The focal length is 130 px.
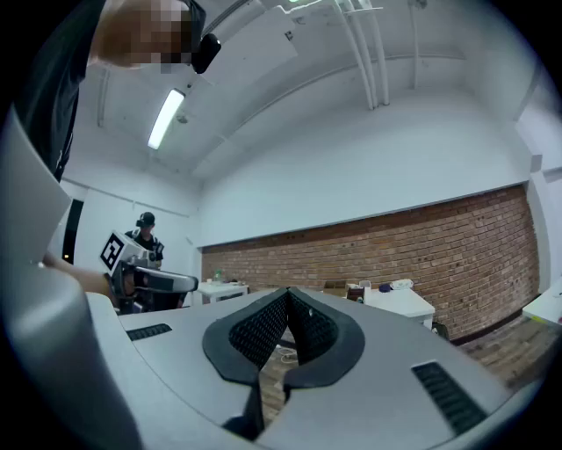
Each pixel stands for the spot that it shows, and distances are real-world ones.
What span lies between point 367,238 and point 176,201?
3596 mm

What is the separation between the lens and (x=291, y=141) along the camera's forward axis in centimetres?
169.9

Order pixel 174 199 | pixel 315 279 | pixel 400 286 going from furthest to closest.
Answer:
pixel 174 199, pixel 315 279, pixel 400 286

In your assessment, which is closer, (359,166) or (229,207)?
(359,166)

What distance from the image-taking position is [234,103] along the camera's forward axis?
1456 mm

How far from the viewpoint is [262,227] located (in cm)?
166.7

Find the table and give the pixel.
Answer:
[399,299]

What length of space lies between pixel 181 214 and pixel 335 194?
124.09 inches

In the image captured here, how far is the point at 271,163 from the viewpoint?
182.0 cm

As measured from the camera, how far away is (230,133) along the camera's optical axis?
191.6 cm

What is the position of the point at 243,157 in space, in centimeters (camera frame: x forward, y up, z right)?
(228.4, 123.0, -75.0)

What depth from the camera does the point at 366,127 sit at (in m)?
1.159

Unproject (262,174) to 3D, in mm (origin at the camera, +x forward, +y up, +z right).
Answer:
(1870, 719, -304)

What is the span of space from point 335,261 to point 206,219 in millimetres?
2575

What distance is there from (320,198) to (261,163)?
47.03 inches

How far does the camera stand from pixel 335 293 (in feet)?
3.145

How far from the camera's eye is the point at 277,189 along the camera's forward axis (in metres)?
1.654
